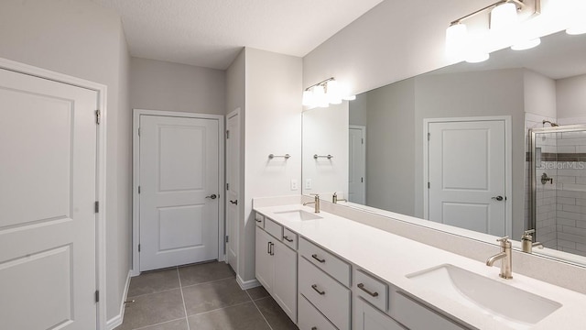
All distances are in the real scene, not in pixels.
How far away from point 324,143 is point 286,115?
0.55 metres

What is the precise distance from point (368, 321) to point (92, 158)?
217cm

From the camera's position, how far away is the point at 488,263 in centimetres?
112

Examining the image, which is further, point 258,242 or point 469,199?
point 258,242

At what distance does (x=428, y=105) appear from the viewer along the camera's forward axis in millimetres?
1732

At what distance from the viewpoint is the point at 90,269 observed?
200 cm

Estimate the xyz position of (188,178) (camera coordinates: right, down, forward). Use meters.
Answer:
(-1.35, 0.17, 3.39)

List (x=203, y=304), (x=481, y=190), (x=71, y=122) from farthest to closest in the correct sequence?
(x=203, y=304)
(x=71, y=122)
(x=481, y=190)

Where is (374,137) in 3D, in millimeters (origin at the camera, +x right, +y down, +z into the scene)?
(664, -219, 2137)

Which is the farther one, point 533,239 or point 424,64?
point 424,64

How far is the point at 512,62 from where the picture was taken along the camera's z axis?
1.33 meters

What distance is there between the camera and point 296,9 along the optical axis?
212 centimetres

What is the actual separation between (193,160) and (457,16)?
3.03m

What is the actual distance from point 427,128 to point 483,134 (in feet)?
1.15

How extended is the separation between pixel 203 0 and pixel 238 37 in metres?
0.60

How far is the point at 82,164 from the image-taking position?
195cm

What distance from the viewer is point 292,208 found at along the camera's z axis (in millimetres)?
2781

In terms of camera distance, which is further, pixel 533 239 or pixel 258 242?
pixel 258 242

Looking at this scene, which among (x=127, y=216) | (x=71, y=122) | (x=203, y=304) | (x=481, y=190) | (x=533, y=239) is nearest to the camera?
(x=533, y=239)

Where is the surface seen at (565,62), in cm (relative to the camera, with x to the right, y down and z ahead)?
(119, -45, 116)

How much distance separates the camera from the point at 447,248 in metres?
1.52

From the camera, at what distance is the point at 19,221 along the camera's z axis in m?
1.66

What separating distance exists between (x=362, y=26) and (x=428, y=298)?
205 cm
